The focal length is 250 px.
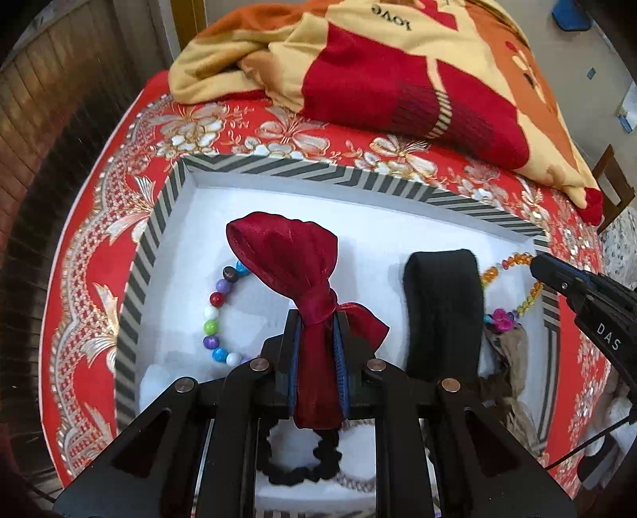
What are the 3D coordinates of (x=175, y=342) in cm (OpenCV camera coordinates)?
(-9.1, 5.3, 13.6)

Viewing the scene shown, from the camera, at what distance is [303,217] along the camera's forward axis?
0.173 m

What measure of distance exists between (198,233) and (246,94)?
167 millimetres

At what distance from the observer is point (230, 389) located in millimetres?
62

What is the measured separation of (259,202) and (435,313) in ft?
0.467

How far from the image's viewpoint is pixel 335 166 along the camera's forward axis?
150 mm

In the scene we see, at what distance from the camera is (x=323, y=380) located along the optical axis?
9.9 centimetres

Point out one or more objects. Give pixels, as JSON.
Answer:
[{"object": "red tablecloth", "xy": [100, 255]}, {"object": "wooden chair", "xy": [615, 187]}]

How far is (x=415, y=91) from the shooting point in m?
0.180

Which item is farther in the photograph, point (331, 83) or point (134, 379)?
point (331, 83)

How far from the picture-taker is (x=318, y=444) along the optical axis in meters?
0.115

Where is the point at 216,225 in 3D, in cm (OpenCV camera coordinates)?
(-7.1, -2.5, 16.4)

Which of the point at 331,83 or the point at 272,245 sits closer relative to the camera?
the point at 272,245

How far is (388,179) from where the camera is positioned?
0.155 meters

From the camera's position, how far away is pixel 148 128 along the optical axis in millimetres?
195

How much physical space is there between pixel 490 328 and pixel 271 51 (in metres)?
0.321

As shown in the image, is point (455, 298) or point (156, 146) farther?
point (156, 146)

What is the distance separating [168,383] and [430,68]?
35.8 cm
